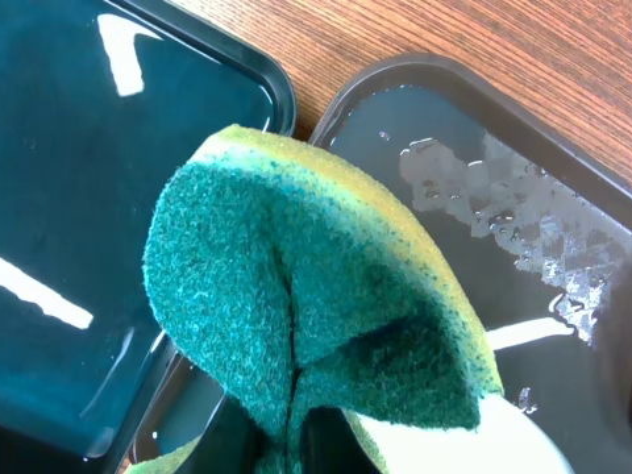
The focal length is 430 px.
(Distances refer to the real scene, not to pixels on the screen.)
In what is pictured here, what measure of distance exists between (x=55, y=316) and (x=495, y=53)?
27.6 cm

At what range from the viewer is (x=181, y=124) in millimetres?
212

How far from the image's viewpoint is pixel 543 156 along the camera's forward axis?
23.1 cm

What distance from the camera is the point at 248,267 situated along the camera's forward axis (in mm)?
75

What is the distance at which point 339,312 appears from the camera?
0.075 meters

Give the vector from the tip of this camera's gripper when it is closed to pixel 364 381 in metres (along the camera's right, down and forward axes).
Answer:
(0.017, -0.008, -0.018)

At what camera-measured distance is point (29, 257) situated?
221 millimetres

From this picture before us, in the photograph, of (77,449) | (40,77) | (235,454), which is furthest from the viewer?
(77,449)

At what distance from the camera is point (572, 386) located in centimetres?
27.5

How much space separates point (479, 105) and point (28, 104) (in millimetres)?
226

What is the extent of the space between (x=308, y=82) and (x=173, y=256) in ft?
0.531

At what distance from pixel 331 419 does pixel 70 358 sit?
0.750 ft

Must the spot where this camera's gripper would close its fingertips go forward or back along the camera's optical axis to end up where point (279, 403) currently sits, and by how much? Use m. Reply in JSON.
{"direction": "back", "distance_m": 0.022}

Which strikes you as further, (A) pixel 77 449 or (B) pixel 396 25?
(A) pixel 77 449

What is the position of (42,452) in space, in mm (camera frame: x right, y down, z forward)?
(-170, 134, 250)

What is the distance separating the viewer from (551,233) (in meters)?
0.246

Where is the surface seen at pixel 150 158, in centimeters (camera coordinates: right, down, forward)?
(-8.6, -4.0, 21.4)

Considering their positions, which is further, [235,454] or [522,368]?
[522,368]

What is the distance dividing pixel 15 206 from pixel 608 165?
320mm

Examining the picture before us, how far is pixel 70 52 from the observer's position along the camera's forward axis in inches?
7.79

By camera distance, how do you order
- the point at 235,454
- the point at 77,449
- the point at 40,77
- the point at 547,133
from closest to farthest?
the point at 235,454, the point at 40,77, the point at 547,133, the point at 77,449

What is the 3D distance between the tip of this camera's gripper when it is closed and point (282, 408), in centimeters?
2.2

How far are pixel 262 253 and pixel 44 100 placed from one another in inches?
7.60

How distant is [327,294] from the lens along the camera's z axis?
7.5 centimetres

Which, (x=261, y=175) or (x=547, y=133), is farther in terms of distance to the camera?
(x=547, y=133)

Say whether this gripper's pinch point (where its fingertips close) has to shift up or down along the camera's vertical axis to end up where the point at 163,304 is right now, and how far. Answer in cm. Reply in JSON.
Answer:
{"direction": "up", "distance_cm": 2.1}

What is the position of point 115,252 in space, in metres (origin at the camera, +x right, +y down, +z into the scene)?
(-0.110, 0.008, 0.225)
